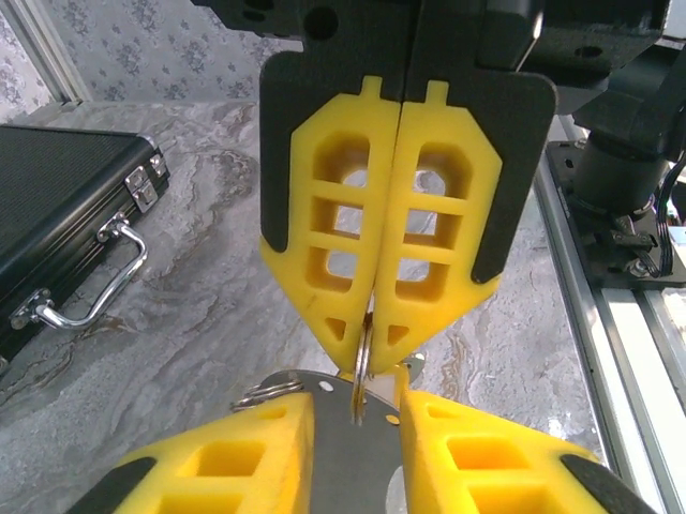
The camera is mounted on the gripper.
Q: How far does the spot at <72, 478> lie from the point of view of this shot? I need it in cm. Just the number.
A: 25.1
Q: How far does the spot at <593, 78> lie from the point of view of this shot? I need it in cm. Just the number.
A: 10.5
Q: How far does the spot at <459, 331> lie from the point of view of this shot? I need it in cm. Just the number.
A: 30.1
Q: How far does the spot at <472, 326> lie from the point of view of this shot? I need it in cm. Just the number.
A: 30.3
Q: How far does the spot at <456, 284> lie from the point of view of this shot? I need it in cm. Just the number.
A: 8.8
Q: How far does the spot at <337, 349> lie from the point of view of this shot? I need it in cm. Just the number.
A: 9.7
